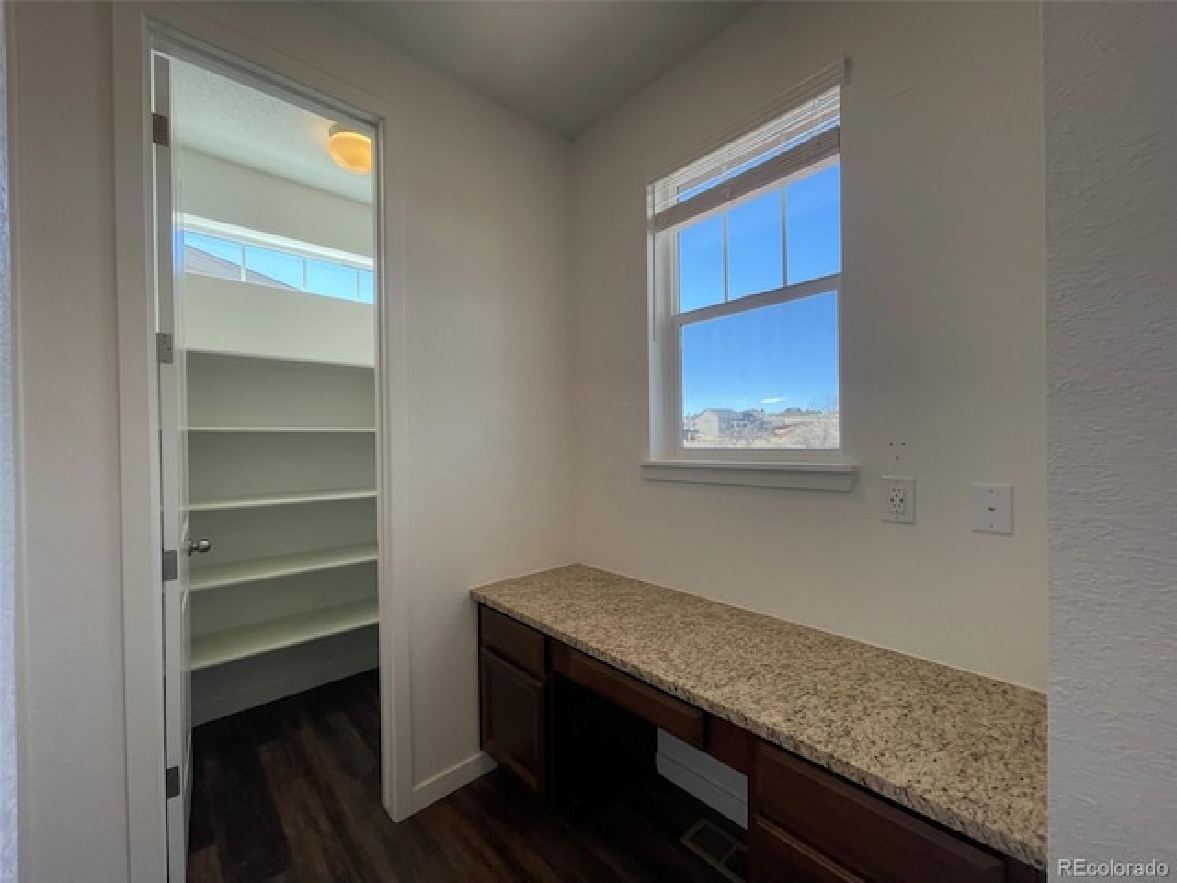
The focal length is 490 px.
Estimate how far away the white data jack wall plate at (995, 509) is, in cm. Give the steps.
Endpoints: (991, 483), (991, 534)
True size ~ 12.7 cm
Apparent size = 534 - 483 = 51 px
Distance from the camera = focal length * true size / apparent size = 490 * 12.7 / 51 = 122.0 cm
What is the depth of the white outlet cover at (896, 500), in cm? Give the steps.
Endpoints: (898, 476), (898, 524)
True size ~ 13.3 cm
Apparent size = 524 - 476 = 48 px
Distance from the camera = focal length * true size / apparent size = 490 * 13.3 / 48 = 135.8 cm
